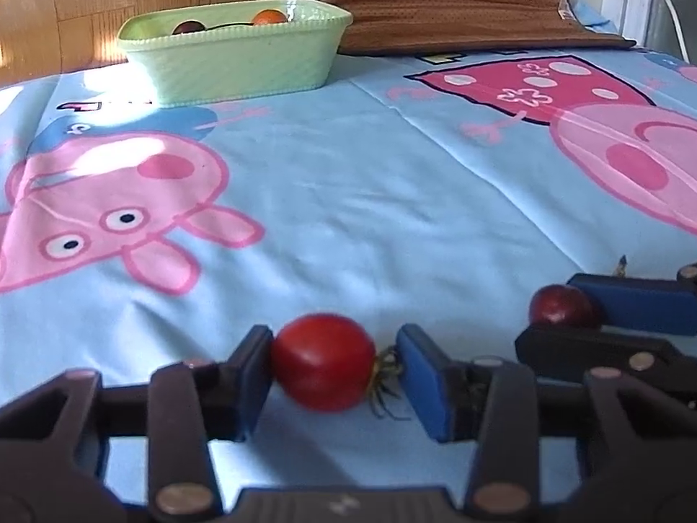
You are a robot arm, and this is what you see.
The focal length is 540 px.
Query: Thinking about the red tomato located at column 320, row 356, would the pale green tray located at column 228, row 63 need to go farther away from the camera or closer to the camera to end up in the same spot?
A) closer
B) farther
Result: A
Query: Which way in the image, up or down, should the robot move the pale green tray located at column 228, row 63 to put it at the red tomato located at column 320, row 356?
A) down
B) up
Result: A
Query: To sit in the horizontal centre of the image, should the pale green tray located at column 228, row 63 move right or left?
A) right
B) left
Result: A
Query: Please say whether the red tomato located at column 320, row 356 is narrow enough for gripper fingers that open to 2.7 inches.
A) Yes
B) No
Result: A
